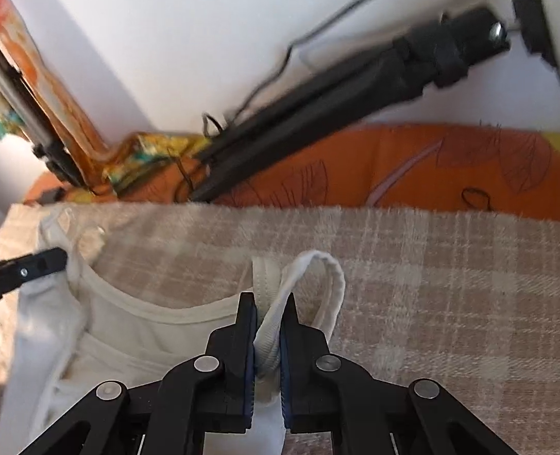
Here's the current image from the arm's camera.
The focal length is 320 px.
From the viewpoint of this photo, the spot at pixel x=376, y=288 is 13.6 centimeters away.
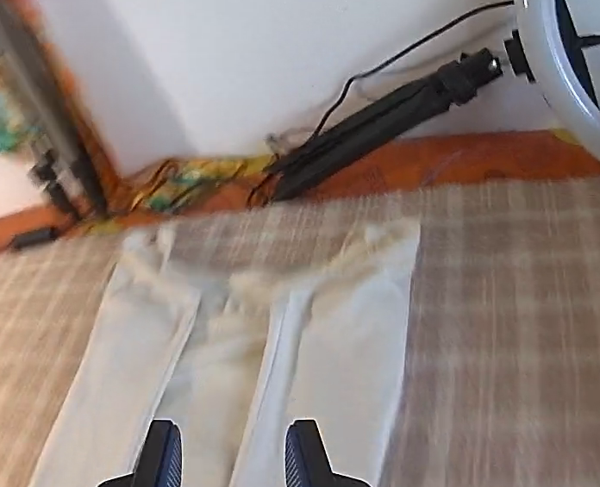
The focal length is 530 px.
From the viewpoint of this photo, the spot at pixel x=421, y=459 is 24.8 centimeters away.
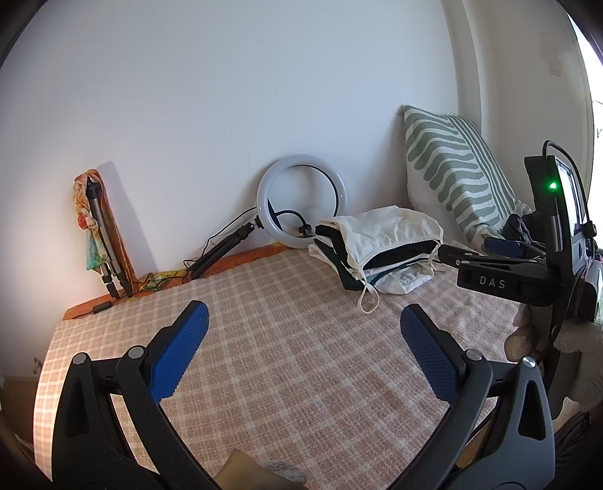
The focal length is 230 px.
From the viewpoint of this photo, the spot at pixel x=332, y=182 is 63.0 centimeters away.
